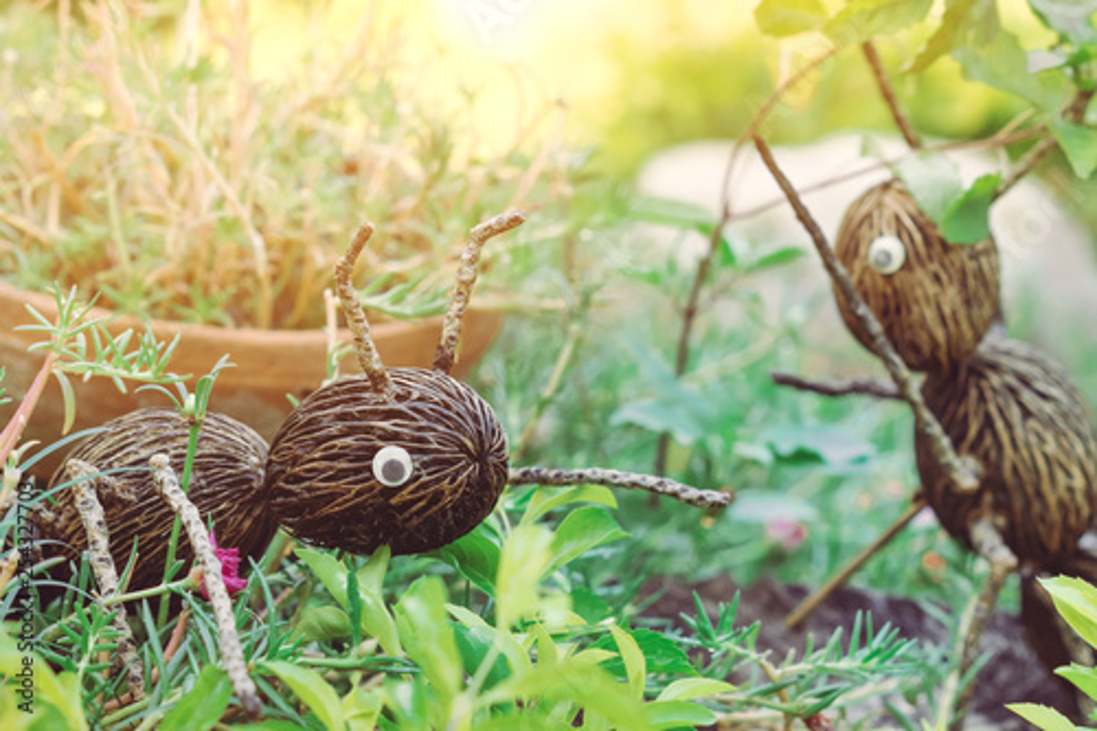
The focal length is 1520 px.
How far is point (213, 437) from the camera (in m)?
0.552
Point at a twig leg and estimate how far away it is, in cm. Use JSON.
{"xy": [106, 567], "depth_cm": 50.6}
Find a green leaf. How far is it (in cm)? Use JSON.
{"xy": [575, 692], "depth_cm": 43.9}
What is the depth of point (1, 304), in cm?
67.0
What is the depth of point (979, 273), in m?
0.661
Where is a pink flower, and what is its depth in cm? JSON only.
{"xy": [227, 569], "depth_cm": 51.4}
